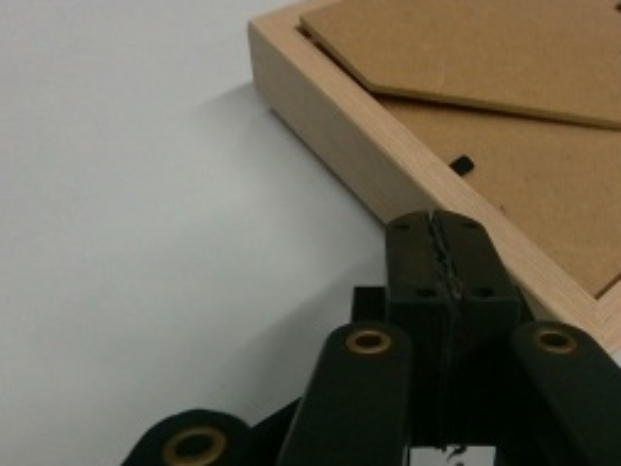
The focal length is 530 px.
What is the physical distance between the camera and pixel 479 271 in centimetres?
7.6

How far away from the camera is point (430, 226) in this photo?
9.0 centimetres

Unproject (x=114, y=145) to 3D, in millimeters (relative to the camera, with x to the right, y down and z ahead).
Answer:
(-55, -25, 159)

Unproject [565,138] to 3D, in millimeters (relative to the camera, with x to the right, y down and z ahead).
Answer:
(68, -25, 134)

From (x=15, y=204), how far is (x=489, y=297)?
0.418ft

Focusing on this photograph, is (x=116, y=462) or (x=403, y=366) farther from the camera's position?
(x=116, y=462)

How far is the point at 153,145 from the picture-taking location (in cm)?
15.9

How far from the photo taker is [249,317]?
4.97 inches

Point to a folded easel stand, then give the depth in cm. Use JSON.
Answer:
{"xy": [487, 50], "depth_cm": 14.7}

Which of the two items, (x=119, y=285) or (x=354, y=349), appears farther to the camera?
(x=119, y=285)

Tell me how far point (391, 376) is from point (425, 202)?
56 millimetres

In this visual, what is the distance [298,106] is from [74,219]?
65 mm

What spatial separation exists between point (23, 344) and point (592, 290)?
12.4 centimetres

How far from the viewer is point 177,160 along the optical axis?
156 mm

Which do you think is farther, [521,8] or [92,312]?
[521,8]

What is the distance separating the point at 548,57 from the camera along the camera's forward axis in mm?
148

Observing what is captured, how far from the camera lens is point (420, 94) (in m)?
0.14

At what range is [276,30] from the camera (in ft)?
0.48
